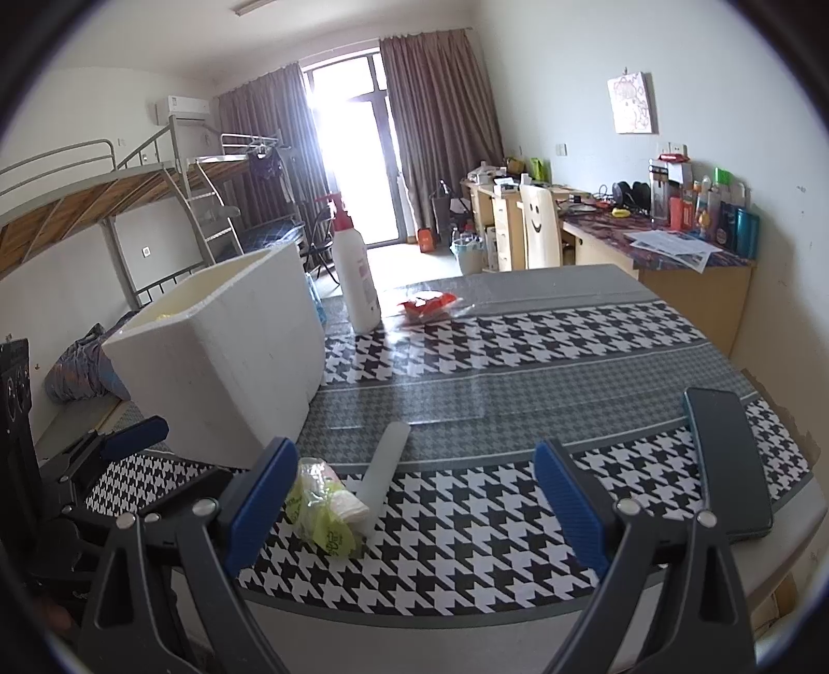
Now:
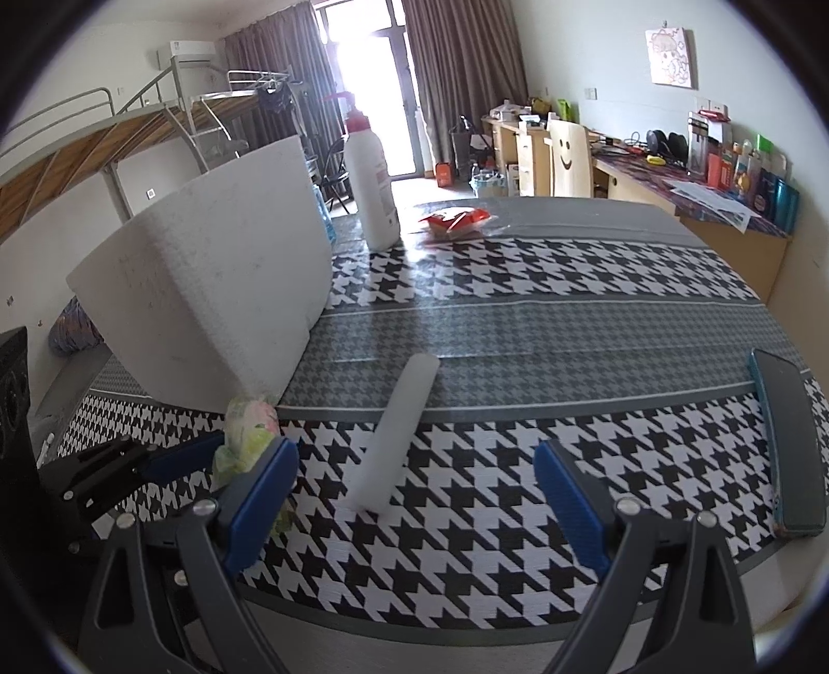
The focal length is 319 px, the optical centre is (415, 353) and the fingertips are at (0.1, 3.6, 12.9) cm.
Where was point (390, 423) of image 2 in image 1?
[373, 473]
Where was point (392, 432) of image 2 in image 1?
[375, 479]
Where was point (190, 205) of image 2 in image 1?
[224, 312]
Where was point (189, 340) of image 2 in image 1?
[222, 412]
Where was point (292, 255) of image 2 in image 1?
[293, 344]
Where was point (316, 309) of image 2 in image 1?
[313, 386]
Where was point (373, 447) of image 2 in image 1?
[361, 491]
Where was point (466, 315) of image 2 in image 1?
[433, 389]
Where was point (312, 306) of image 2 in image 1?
[310, 384]
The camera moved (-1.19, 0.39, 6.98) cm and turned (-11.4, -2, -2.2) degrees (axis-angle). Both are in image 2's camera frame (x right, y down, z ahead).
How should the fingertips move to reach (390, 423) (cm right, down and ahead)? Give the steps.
In image 1: (373, 473)
Lens distortion: too large to triangulate
Estimated depth ≈ 18.2 cm
Right of the camera = (x - centre x) · depth / focal length = (390 - 415) · 18.2 / 319 = -1.4 cm
Down from the camera = (y - centre y) · depth / focal length = (423 - 353) · 18.2 / 319 = 4.0 cm
From the fingertips = (right, down, depth) - fingertips = (-1.4, 4.0, 18.2) - (0.1, 3.6, 12.9) = (-1.5, 0.4, 5.3) cm
If I closed now, would that point be between the fingertips? no
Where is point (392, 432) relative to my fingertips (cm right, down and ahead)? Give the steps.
In image 1: (375, 479)
Lens distortion: too large to triangulate
Estimated depth ≈ 17.7 cm
Right of the camera = (x - centre x) · depth / focal length = (392 - 415) · 17.7 / 319 = -1.3 cm
Down from the camera = (y - centre y) · depth / focal length = (432 - 353) · 17.7 / 319 = 4.4 cm
From the fingertips = (right, down, depth) - fingertips = (-1.3, 4.4, 17.7) - (0.1, 3.6, 12.9) = (-1.4, 0.8, 4.8) cm
If I closed now, would that point be between the fingertips? no
